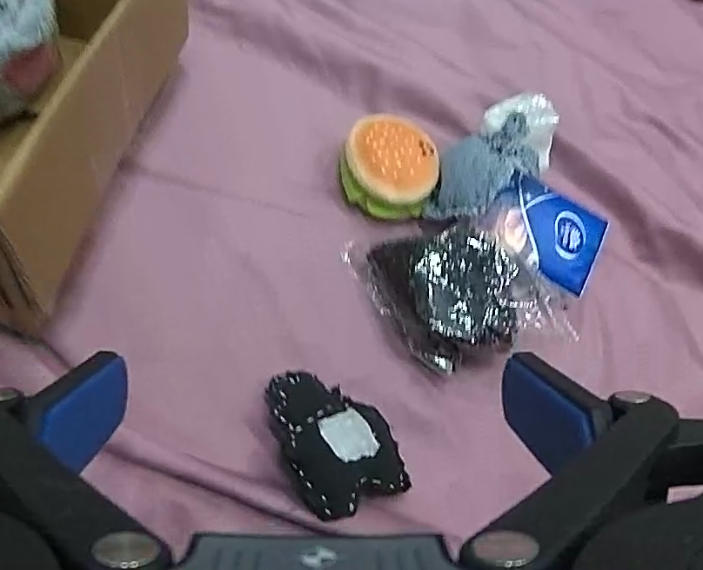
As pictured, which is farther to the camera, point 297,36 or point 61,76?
point 297,36

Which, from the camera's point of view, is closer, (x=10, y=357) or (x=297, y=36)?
(x=10, y=357)

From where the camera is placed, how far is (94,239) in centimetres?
28.1

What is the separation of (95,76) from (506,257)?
0.19m

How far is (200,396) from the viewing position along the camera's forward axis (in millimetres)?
256

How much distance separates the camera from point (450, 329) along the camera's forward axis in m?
0.27

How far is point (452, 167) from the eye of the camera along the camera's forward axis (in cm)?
30.8

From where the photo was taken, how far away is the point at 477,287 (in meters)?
0.28

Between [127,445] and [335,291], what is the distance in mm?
115

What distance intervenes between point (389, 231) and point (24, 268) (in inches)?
6.78

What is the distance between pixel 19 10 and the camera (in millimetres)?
259

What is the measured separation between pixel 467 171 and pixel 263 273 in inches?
4.24

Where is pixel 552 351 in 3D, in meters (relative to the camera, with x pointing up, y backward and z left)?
(-0.033, -0.301, -0.096)

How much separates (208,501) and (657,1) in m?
0.54

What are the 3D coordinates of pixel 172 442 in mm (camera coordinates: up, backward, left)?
(-63, -242, 69)

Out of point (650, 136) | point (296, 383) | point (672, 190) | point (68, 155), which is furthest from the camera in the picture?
point (650, 136)

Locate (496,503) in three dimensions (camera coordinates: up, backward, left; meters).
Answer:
(-0.094, -0.261, -0.062)

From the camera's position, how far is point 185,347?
265 mm

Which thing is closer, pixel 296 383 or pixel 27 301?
pixel 27 301

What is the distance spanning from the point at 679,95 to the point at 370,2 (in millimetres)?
246

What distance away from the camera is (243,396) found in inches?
10.27

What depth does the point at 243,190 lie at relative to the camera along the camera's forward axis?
31.1 cm

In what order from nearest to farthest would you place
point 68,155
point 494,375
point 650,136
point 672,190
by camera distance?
point 68,155 → point 494,375 → point 672,190 → point 650,136
